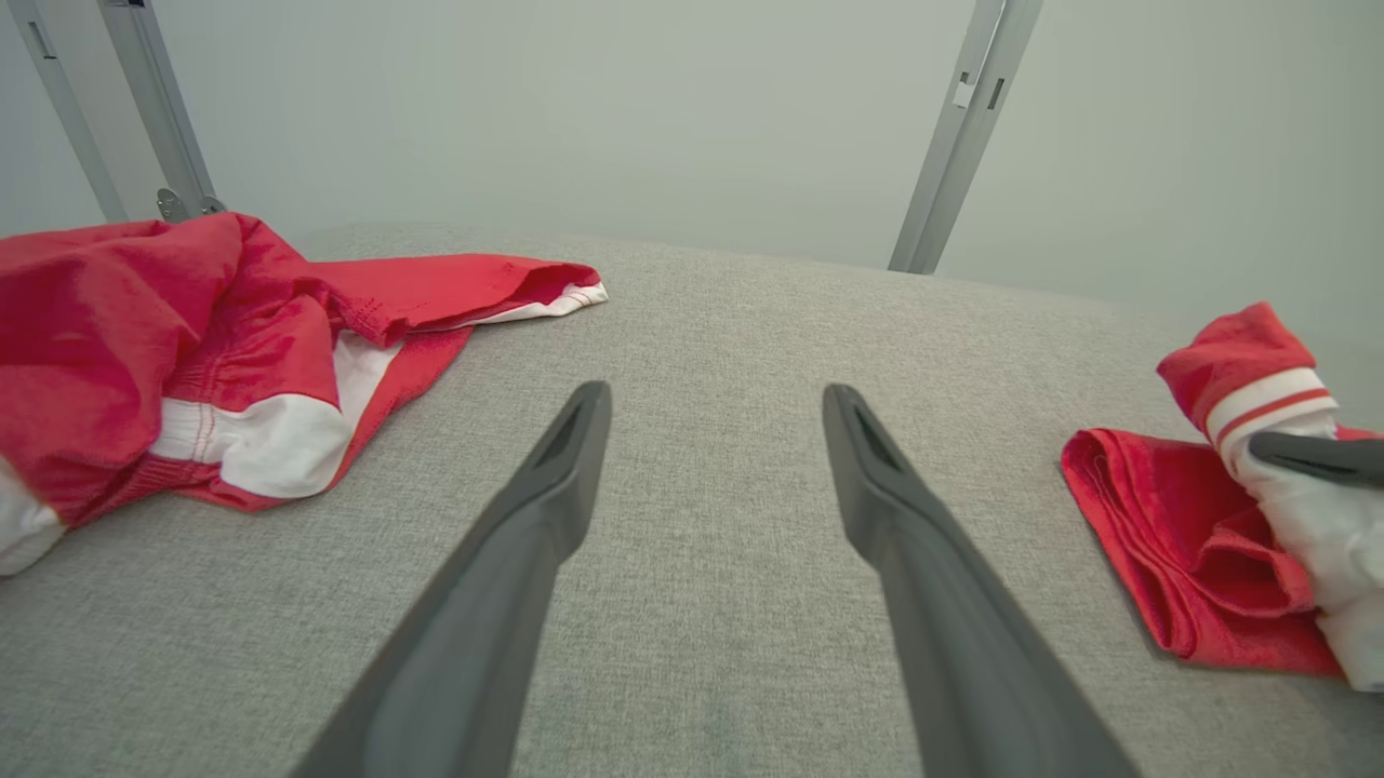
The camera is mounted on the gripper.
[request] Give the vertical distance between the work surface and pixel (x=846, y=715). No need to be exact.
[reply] Approx. 0 cm
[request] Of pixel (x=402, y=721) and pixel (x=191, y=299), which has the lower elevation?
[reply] Pixel (x=191, y=299)
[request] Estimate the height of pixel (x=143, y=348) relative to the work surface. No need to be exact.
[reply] Approx. 6 cm
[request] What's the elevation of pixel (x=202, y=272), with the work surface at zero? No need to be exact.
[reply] Approx. 7 cm
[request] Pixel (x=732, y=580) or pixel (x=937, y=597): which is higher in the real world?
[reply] Pixel (x=937, y=597)
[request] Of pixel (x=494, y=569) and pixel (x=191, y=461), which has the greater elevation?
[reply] Pixel (x=494, y=569)
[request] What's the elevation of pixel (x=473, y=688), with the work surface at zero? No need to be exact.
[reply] Approx. 11 cm
